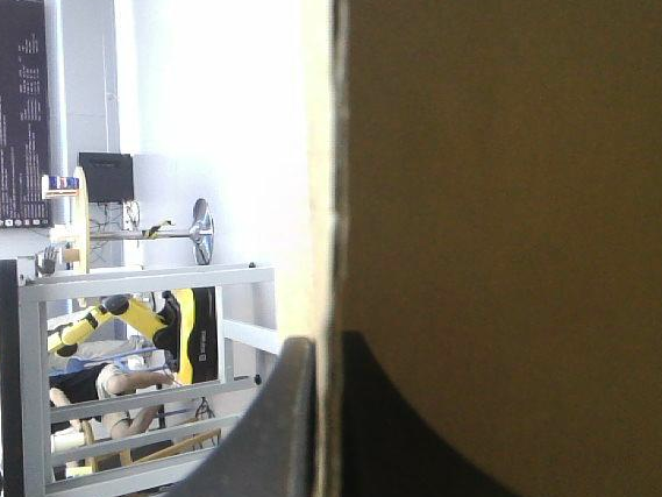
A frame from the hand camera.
the spot at (20, 218) depth (m):
3.442
the spot at (372, 469) depth value (m):
0.071
distance from camera to the spot at (369, 409) (m):
0.087
depth to the spot at (84, 70) (m):
3.440
d(the spot at (52, 33), the spot at (84, 70)) (m):
0.257
the spot at (434, 444) vs the spot at (363, 357) nearer:
spot at (434, 444)
measured depth of the spot at (52, 33) (m):
3.326
